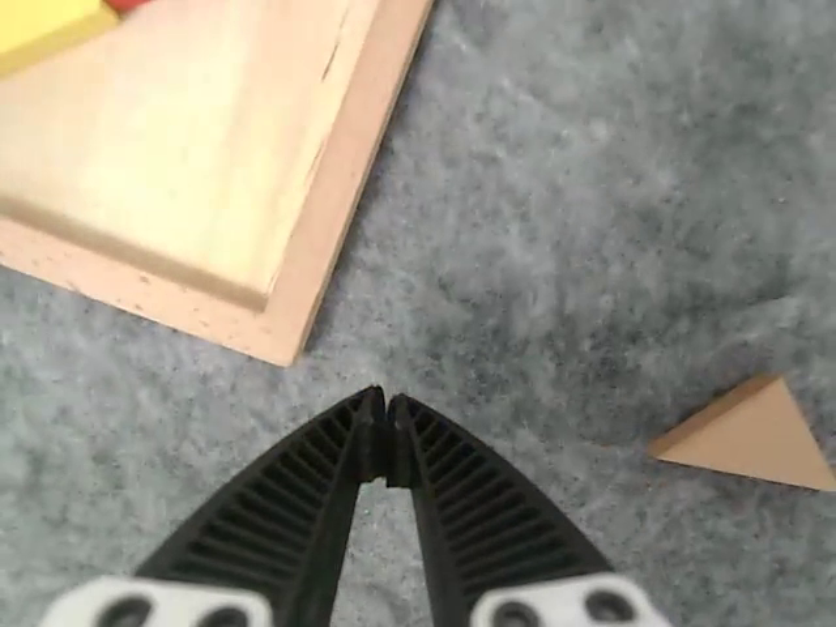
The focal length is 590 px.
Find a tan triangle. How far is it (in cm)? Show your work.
Position in the image: (751, 435)
Edge pixels: (740, 474), (759, 376)
Apparent span = √((759 - 740)² + (474 - 376)²) = 100 px
Physical span ≈ 2.3 cm
Distance = focal length × physical span / apparent span = 590 × 2.3 / 100 = 13.6 cm
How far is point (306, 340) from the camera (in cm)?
14.0
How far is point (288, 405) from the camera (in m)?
0.14
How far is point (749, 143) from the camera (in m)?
0.14
